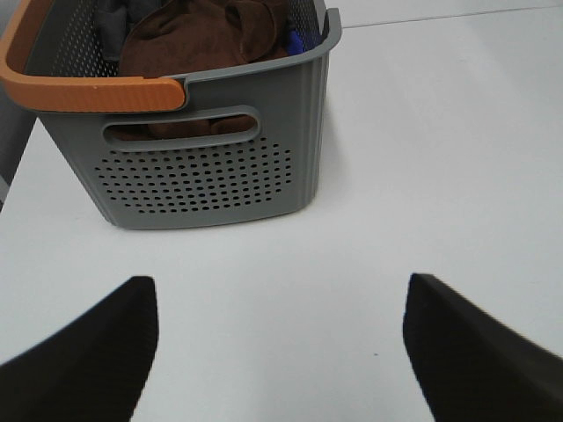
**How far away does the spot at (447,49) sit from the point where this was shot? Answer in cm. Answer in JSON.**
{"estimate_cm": 65}

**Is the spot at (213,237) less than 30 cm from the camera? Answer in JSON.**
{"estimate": false}

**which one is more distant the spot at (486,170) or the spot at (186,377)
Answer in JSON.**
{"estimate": "spot at (486,170)"}

